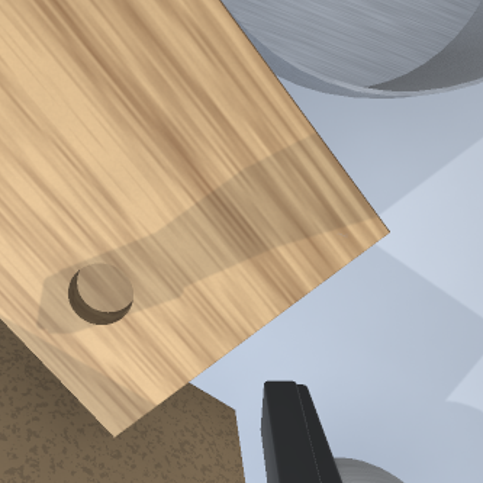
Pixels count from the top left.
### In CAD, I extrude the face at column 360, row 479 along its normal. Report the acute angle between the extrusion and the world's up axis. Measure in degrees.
83 deg

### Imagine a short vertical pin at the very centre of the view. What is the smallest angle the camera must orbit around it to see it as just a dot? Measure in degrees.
16 deg

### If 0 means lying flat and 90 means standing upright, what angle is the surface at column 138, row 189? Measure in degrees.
0 deg

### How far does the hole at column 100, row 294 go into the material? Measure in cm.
0.9 centimeters

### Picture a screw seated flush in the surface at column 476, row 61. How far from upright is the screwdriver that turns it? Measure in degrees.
83 deg

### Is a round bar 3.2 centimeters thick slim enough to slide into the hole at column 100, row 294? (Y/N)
N

